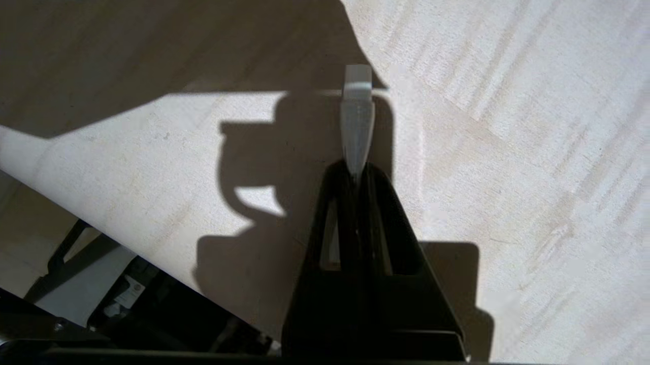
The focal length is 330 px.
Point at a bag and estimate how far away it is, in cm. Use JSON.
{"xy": [356, 117], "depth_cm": 11.0}
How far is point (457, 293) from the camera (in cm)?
13.6
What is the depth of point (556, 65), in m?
0.123
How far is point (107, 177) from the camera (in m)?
0.125
